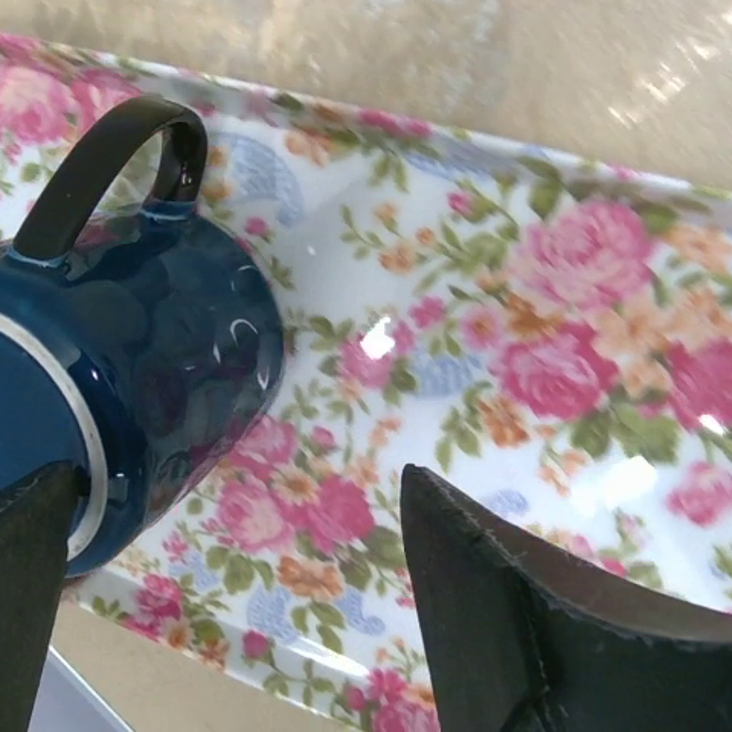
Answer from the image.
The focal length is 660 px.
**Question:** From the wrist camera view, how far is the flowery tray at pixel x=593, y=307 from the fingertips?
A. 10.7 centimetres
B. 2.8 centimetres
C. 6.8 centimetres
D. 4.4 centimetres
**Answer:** A

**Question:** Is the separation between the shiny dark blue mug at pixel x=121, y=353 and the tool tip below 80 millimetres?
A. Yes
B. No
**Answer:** A

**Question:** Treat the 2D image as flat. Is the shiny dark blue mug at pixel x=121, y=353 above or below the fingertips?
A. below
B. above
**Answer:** B

